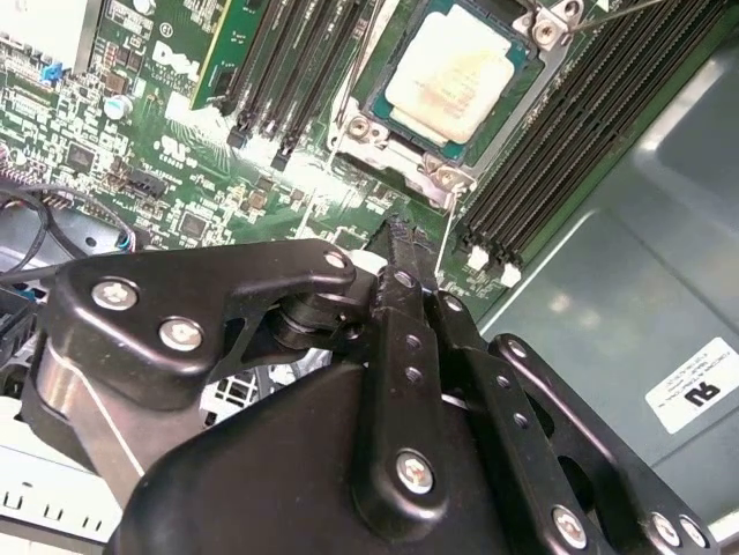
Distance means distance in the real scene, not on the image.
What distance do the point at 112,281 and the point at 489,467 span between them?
2.72 inches

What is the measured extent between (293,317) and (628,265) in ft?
0.479

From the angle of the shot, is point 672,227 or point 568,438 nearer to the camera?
point 568,438

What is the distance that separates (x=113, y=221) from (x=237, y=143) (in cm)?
8.9

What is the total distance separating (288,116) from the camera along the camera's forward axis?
20.1 cm

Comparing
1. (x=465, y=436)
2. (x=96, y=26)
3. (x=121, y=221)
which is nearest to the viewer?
(x=465, y=436)

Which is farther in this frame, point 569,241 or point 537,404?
point 569,241

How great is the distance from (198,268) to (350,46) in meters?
0.140

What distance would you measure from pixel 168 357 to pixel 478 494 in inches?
2.05

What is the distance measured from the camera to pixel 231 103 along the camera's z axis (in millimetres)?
194

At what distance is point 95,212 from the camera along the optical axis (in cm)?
22.9

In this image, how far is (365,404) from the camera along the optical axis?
0.075 meters

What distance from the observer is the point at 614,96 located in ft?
0.645

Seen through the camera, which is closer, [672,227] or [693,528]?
[693,528]

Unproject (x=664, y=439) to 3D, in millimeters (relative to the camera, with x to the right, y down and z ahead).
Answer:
(92, 51, 141)

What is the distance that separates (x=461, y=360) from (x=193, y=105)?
0.444ft

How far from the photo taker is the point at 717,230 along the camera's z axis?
15.6cm

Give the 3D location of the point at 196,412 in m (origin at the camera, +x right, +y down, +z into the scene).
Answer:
(-0.026, 0.021, 0.070)

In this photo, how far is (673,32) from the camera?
0.603 feet

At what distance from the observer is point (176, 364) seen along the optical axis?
0.064 m

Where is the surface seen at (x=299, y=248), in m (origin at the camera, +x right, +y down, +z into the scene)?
(-0.016, -0.007, 0.111)

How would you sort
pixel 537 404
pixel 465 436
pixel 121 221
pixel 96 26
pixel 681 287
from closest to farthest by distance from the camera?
pixel 465 436 < pixel 537 404 < pixel 681 287 < pixel 96 26 < pixel 121 221

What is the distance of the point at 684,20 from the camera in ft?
0.594
